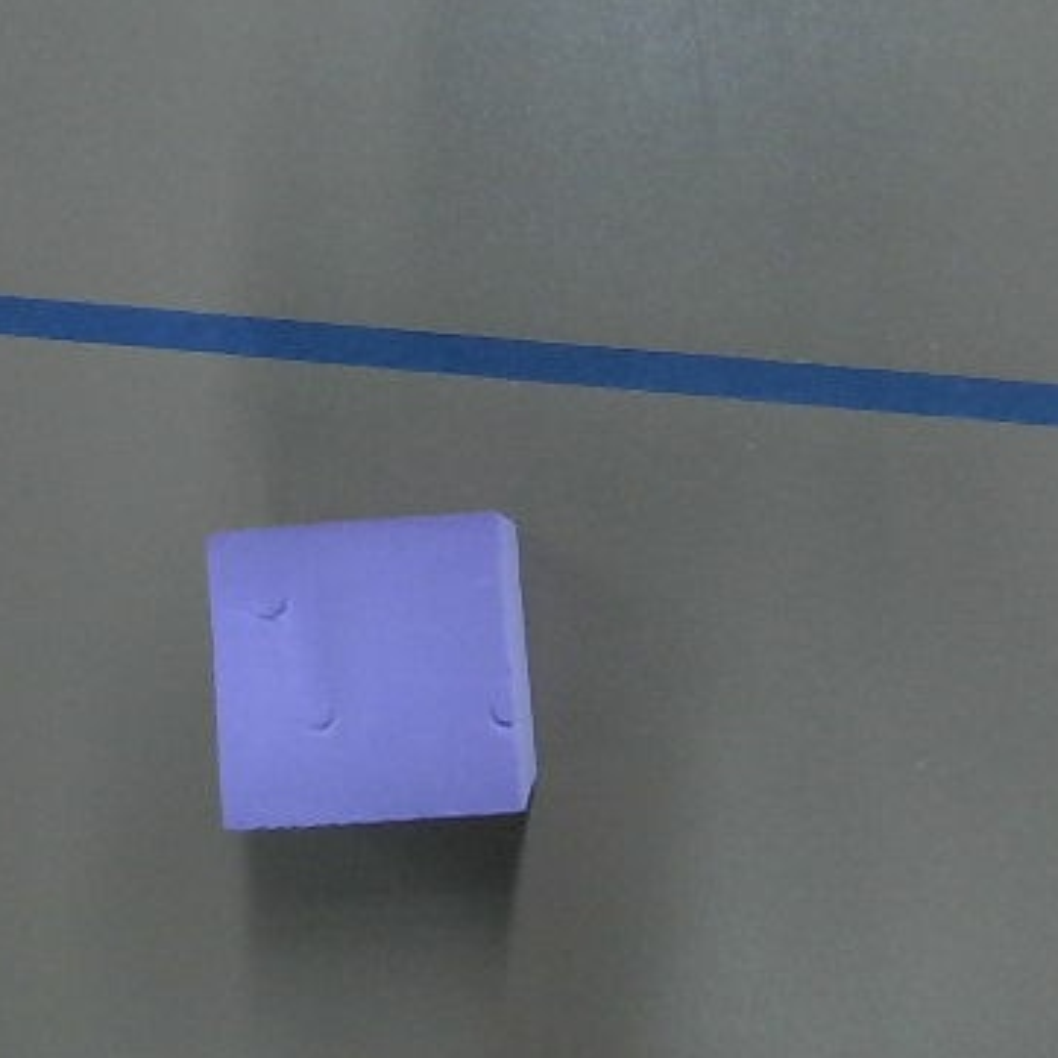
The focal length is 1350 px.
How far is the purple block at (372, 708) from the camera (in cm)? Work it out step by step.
Real span: about 5.9 cm
Endpoints: (361, 524), (380, 819)
Apparent span = sqrt((380 - 361)^2 + (819 - 524)^2) = 296 px
Distance from the camera = focal length * real span / apparent span = 1350 * 5.9 / 296 = 26.9 cm
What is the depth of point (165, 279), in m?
0.34
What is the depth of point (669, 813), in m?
0.33
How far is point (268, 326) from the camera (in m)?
0.34
